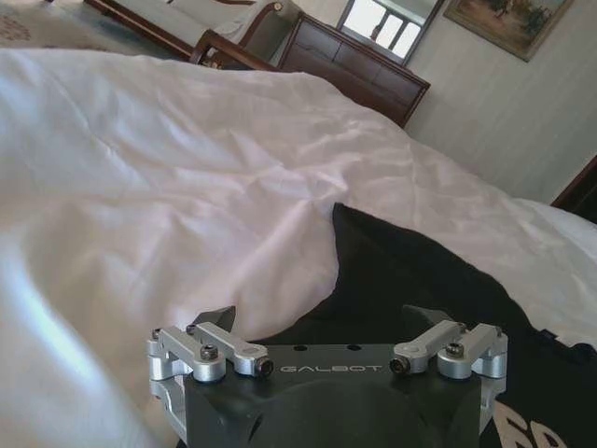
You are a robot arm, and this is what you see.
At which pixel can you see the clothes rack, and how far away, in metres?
The camera can't see the clothes rack from here.

What depth would a depth sensor at the camera report for the black cloth at [419, 270]? Tell me briefly.
Roughly 0.39 m from the viewpoint.

